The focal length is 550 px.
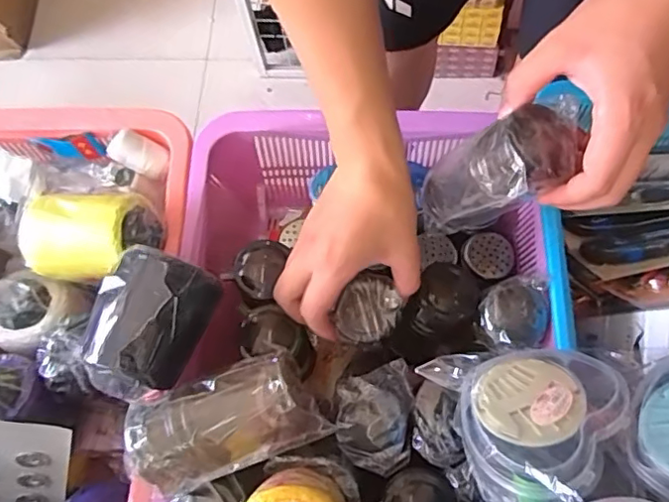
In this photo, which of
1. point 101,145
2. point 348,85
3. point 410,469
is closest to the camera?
point 348,85

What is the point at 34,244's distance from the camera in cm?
45.8

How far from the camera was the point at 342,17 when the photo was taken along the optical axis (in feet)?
1.130

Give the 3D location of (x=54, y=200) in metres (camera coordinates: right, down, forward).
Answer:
(-0.218, -0.039, 0.456)

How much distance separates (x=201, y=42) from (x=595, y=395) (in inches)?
46.14

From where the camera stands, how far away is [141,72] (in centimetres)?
126.0

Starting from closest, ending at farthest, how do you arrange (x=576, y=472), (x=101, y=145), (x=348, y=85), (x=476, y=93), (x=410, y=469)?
(x=576, y=472) < (x=348, y=85) < (x=410, y=469) < (x=101, y=145) < (x=476, y=93)

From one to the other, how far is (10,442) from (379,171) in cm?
33.4

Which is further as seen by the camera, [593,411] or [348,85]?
[348,85]

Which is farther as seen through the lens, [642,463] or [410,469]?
[410,469]

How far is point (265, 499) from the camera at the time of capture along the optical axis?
0.323 metres

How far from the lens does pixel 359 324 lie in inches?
17.58

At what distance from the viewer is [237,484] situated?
0.400 meters

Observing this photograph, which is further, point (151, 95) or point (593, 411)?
point (151, 95)

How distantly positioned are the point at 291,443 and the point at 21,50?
1.247m

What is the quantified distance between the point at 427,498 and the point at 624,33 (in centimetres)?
33.8

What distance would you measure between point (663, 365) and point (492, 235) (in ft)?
0.698

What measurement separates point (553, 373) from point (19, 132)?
1.616 feet

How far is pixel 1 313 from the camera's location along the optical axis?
1.524ft

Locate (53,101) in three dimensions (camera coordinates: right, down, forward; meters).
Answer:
(-0.604, -0.321, 1.264)

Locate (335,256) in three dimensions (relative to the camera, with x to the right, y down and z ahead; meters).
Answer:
(0.002, 0.004, 0.399)

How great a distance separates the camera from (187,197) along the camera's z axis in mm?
496

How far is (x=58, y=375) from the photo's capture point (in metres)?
0.437
